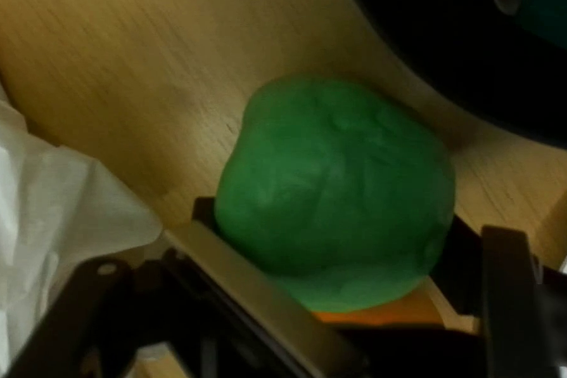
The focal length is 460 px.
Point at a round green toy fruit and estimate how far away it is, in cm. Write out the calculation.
Position in the image: (335, 196)
Edges: (241, 129), (433, 264)
Apparent size = sqrt((433 - 241)^2 + (264 - 129)^2) = 235 px
Real size: about 6.6 cm
Distance from the camera = focal length * real size / apparent size = 460 * 6.6 / 235 = 12.9 cm
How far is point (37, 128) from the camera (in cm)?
22.5
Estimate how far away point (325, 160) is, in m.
0.12
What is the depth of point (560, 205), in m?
0.18
